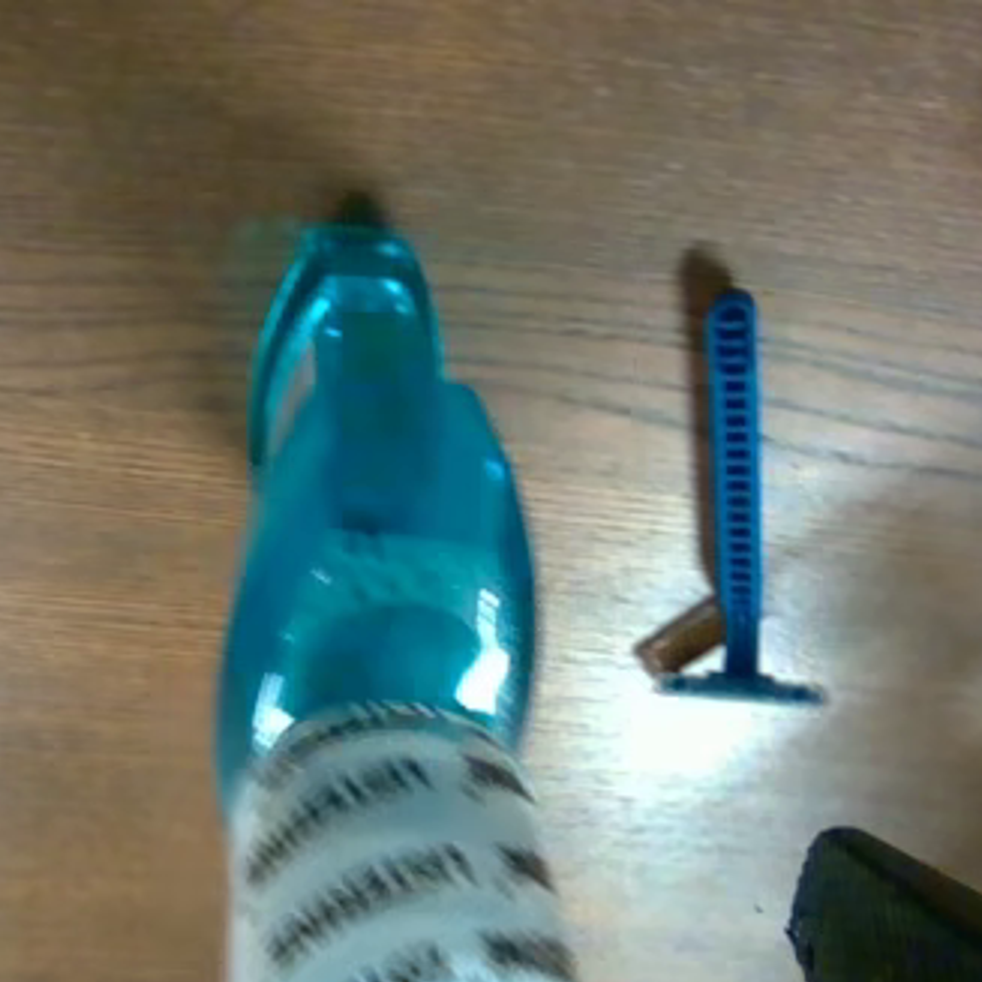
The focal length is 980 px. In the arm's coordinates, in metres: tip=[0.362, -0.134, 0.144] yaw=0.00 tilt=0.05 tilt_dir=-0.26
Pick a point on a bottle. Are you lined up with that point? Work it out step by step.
Bottle: at (397, 950)
Going straight down, the gripper lands at: (315, 389)
Offset right in the picture ≈ 0.004 m
Offset up in the picture ≈ 0.011 m, after correcting for the viewing angle (in raw pixels, the point is below the landing spot)
Picture right, in the arm's axes = (cos(yaw), sin(yaw)) = (cos(0.00), sin(0.00)) = (1.000, 0.000)
Picture up, in the arm's axes = (-sin(yaw), cos(yaw)) = (0.000, 1.000)
Move = offset right × picture right + offset up × picture up = 0.004 × (1.000, 0.000) + 0.011 × (0.000, 1.000) = (0.004, 0.011) m
Goal = tip + move = (0.362, -0.134) + (0.004, 0.011) = (0.366, -0.123) m
Length of the move = √(0.004² + 0.011²) = 0.012 m
Lined up (within 0.02 m)? 0.012 < 0.02, so yes
